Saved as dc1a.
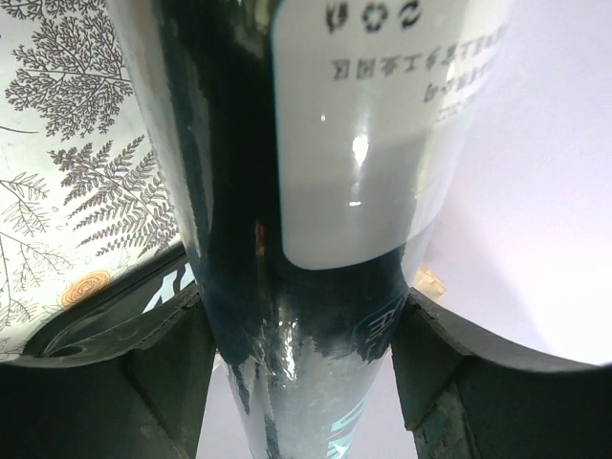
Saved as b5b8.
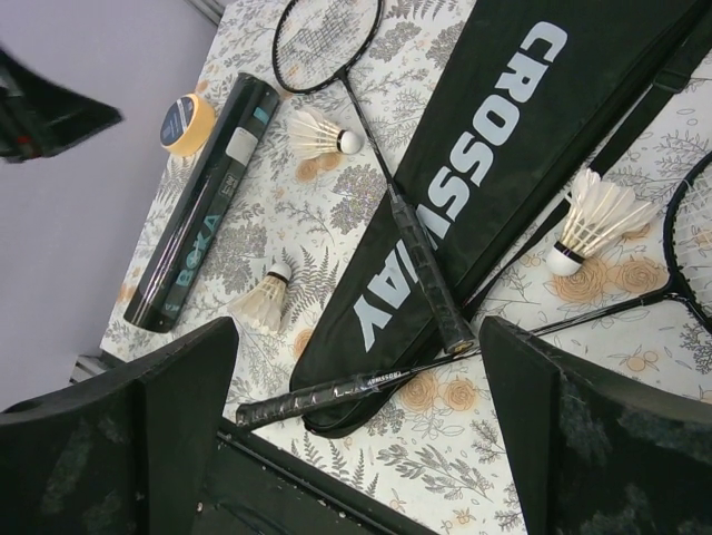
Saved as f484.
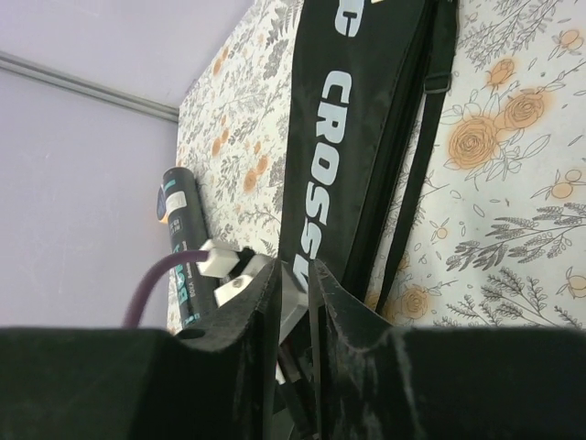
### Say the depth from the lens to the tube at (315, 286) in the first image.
The depth is 8.3 centimeters.

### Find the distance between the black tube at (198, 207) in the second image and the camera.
The depth is 61.7 centimeters.

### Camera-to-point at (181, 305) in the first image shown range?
About 10.5 centimeters from the camera.

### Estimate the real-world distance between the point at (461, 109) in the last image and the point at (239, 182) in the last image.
About 39.3 centimeters, straight-line.

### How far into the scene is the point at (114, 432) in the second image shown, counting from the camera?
Roughly 7.7 centimeters from the viewpoint.

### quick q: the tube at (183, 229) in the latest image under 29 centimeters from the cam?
No

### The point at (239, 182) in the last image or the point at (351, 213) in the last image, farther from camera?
The point at (239, 182) in the last image is the farther one.

